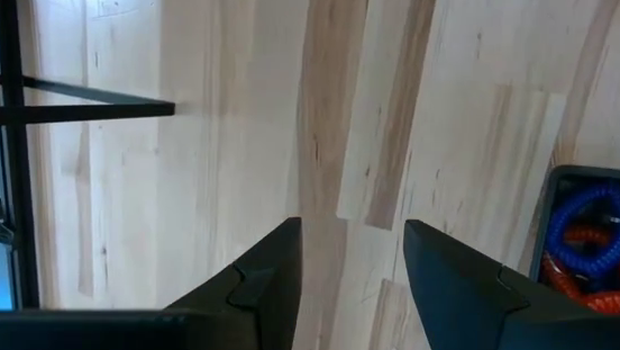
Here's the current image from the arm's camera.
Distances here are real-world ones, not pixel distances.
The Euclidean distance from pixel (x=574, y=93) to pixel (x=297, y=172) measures 193 mm.
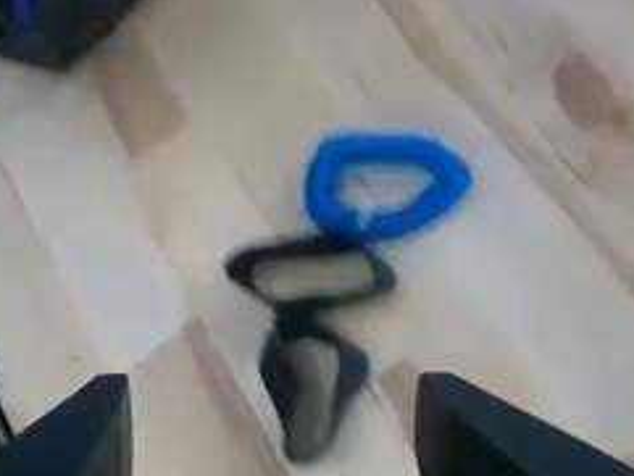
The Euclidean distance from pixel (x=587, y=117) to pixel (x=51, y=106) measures 219 mm.
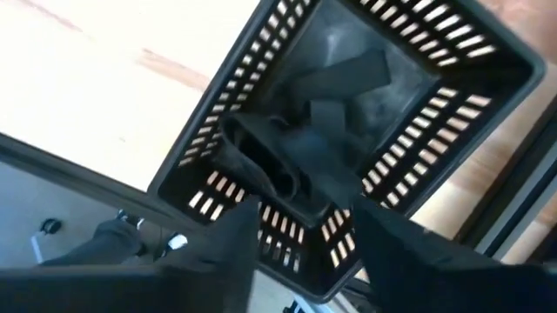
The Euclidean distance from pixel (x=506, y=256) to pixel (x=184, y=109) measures 243 mm.
